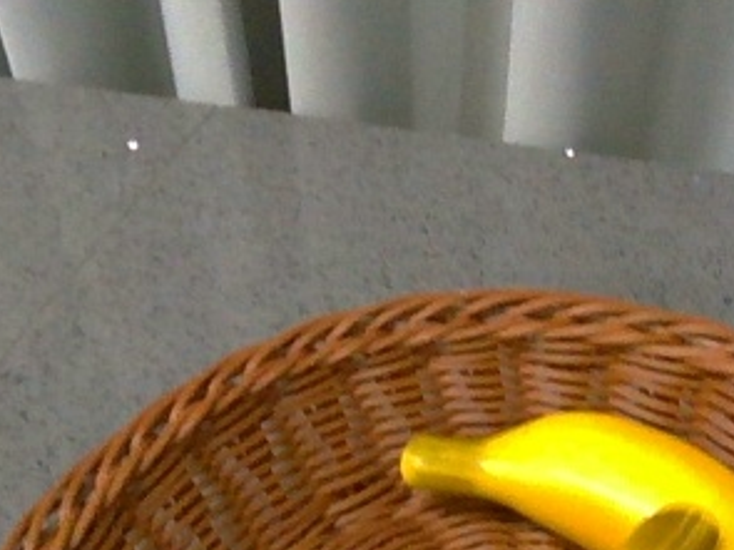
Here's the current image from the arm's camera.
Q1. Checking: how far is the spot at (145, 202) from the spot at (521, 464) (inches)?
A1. 10 inches

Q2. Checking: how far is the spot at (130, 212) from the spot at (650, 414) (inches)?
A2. 10 inches

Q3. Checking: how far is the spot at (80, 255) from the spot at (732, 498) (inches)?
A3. 11 inches

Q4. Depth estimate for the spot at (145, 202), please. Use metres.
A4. 0.47 metres

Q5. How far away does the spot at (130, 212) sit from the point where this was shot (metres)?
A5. 0.46 metres

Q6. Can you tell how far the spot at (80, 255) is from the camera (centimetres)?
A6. 44 centimetres

